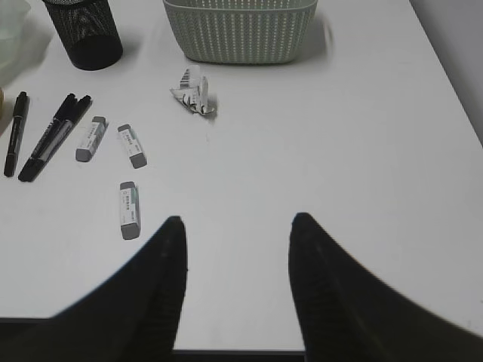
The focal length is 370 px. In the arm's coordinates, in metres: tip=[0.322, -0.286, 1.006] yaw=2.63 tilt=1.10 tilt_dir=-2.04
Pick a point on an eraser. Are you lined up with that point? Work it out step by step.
Eraser: pixel (130, 141)
Where the gripper would land if lowered vertically: below the picture
Offset right in the picture ≈ -0.133 m
Offset up in the picture ≈ 0.231 m
Picture right, in the arm's axes = (cos(yaw), sin(yaw)) = (cos(2.63), sin(2.63)) = (-0.872, 0.490)
Picture up, in the arm's axes = (-sin(yaw), cos(yaw)) = (-0.490, -0.872)
Move = offset right × picture right + offset up × picture up = -0.133 × (-0.872, 0.490) + 0.231 × (-0.490, -0.872) = (0.003, -0.267) m
Goal = tip + move = (0.322, -0.286) + (0.003, -0.267) = (0.325, -0.553) m
Length of the move = √(0.003² + (-0.267)²) = 0.267 m
Lined up (within 0.02 m)? 0.267 ≥ 0.02, so no
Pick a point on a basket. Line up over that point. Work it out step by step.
Basket: pixel (238, 32)
Where the gripper would land if lowered vertically: below the picture
Offset right in the picture ≈ -0.006 m
Offset up in the picture ≈ 0.361 m
Picture right, in the arm's axes = (cos(yaw), sin(yaw)) = (cos(2.63), sin(2.63)) = (-0.872, 0.490)
Picture up, in the arm's axes = (-sin(yaw), cos(yaw)) = (-0.490, -0.872)
Move = offset right × picture right + offset up × picture up = -0.006 × (-0.872, 0.490) + 0.361 × (-0.490, -0.872) = (-0.172, -0.318) m
Goal = tip + move = (0.322, -0.286) + (-0.172, -0.318) = (0.150, -0.604) m
Length of the move = √((-0.172)² + (-0.318)²) = 0.362 m
Already lined up (within 0.02 m)? 0.362 ≥ 0.02, so no
